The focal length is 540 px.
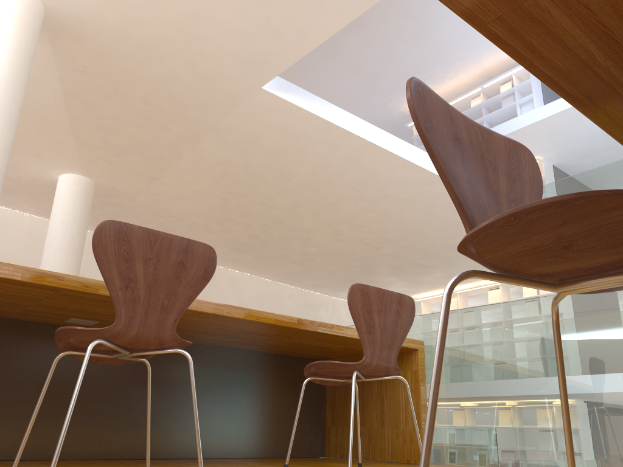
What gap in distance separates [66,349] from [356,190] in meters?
5.32

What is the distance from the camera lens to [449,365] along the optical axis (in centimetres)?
280

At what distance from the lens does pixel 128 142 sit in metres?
5.88

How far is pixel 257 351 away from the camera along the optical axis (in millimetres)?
3036

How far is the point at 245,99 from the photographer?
17.1 ft

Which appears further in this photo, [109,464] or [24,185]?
[24,185]

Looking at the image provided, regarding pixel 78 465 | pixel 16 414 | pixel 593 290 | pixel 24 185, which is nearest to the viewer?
pixel 593 290

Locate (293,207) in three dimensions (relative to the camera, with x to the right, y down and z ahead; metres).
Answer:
(-0.24, -0.36, 7.32)

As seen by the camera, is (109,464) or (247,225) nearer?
(109,464)

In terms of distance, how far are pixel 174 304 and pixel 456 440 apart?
175 cm

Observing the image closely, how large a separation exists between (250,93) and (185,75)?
2.05ft

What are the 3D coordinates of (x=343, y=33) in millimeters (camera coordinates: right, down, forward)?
(574, -3602, 9695)

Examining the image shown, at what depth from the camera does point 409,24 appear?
953cm

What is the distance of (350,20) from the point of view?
4293 millimetres

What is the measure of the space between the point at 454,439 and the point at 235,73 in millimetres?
3555

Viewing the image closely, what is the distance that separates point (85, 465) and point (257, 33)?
346 cm

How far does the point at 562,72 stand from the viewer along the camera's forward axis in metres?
0.65

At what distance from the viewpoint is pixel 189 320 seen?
7.33 feet

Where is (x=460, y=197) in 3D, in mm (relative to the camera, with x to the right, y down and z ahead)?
(226, -54, 819)

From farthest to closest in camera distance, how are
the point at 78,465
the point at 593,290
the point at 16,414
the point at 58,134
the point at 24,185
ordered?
1. the point at 24,185
2. the point at 58,134
3. the point at 16,414
4. the point at 78,465
5. the point at 593,290

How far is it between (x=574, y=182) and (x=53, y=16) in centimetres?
690

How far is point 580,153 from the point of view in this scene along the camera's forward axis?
30.5 ft

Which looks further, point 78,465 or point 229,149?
point 229,149
